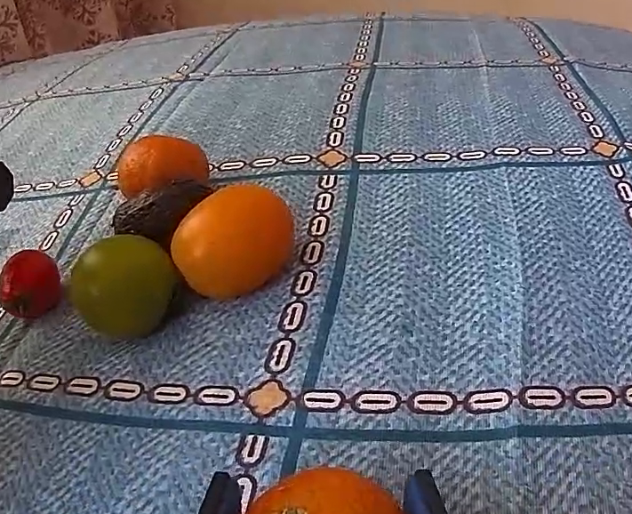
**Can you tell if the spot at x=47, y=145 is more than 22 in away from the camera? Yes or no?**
no

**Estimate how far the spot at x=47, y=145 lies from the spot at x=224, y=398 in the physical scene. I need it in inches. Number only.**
9.6

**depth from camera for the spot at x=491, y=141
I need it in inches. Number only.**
9.8

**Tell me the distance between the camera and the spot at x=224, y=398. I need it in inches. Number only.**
6.2

